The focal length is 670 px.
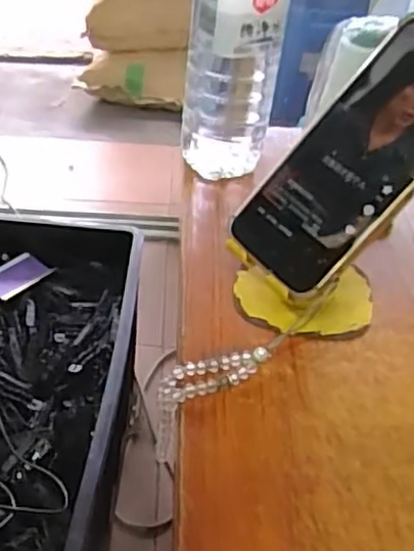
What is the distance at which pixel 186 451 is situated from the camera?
0.358 m

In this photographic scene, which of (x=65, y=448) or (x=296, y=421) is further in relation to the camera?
(x=65, y=448)

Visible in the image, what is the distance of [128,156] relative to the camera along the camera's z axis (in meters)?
1.807

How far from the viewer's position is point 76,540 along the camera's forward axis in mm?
614

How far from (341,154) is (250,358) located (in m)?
0.133

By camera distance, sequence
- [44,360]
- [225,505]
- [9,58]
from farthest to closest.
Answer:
[9,58] > [44,360] > [225,505]

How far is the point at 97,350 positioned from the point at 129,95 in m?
1.324

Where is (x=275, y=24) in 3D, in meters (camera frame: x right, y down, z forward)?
(0.047, -0.177, 0.515)

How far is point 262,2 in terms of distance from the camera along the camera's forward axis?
1.642ft

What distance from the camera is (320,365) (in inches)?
16.64

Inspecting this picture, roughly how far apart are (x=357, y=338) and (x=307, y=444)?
0.321 feet

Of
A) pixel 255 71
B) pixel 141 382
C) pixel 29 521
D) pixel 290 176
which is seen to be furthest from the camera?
pixel 141 382

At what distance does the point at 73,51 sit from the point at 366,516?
227.9cm

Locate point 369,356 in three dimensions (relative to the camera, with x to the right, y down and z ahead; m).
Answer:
(0.101, 0.052, 0.434)

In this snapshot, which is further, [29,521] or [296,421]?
[29,521]

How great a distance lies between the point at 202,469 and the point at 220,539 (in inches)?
1.60

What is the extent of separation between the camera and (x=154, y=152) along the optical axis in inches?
71.30

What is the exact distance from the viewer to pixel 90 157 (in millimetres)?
1814

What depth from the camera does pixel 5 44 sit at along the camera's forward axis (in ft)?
7.765

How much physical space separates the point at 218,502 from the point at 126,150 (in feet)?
5.224

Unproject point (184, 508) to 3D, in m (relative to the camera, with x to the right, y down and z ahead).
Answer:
(-0.011, 0.117, 0.327)

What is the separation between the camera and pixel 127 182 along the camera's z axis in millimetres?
1724

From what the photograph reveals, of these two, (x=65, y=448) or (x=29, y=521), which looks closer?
(x=29, y=521)
